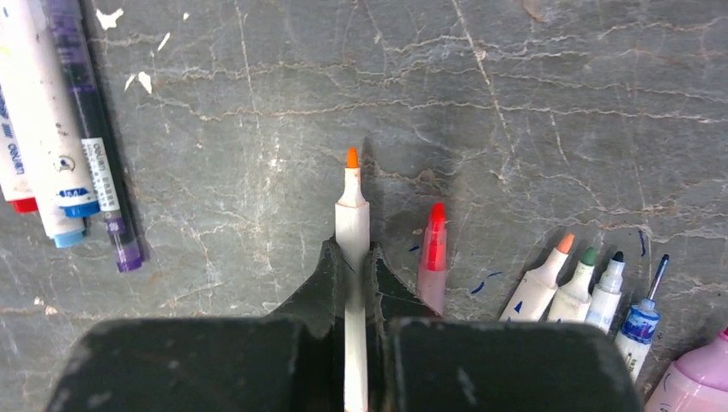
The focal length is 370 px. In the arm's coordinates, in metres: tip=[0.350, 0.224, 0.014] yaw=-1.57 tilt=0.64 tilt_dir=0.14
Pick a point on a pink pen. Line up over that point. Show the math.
Pink pen: pixel (433, 266)
Where the gripper would land: (359, 245)
Gap right in the image ≈ 0.030 m
Gap up in the image ≈ -0.005 m
Image right, in the arm's axes = (cos(yaw), sin(yaw)) = (cos(-1.57), sin(-1.57)) = (0.001, -1.000)
Image up, in the arm's axes = (-sin(yaw), cos(yaw)) = (1.000, 0.001)
Move = gap right × image right + gap up × image up = 0.030 × (0.001, -1.000) + (-0.005) × (1.000, 0.001) = (-0.005, -0.030) m
Target = tip + move = (0.350, 0.224) + (-0.005, -0.030) = (0.345, 0.194) m
Length of the move = √((-0.005)² + (-0.030)²) = 0.030 m
Lined up already (within 0.02 m)? 0.030 ≥ 0.02, so no
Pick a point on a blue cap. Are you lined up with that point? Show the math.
Blue cap: pixel (81, 210)
Where the gripper would land: (359, 245)
Gap right in the image ≈ -0.112 m
Gap up in the image ≈ 0.014 m
Image right, in the arm's axes = (cos(yaw), sin(yaw)) = (cos(-1.57), sin(-1.57)) = (0.001, -1.000)
Image up, in the arm's axes = (-sin(yaw), cos(yaw)) = (1.000, 0.001)
Move = gap right × image right + gap up × image up = -0.112 × (0.001, -1.000) + 0.014 × (1.000, 0.001) = (0.014, 0.112) m
Target = tip + move = (0.350, 0.224) + (0.014, 0.112) = (0.364, 0.336) m
Length of the move = √(0.014² + 0.112²) = 0.113 m
Lined up (within 0.02 m)? 0.113 ≥ 0.02, so no
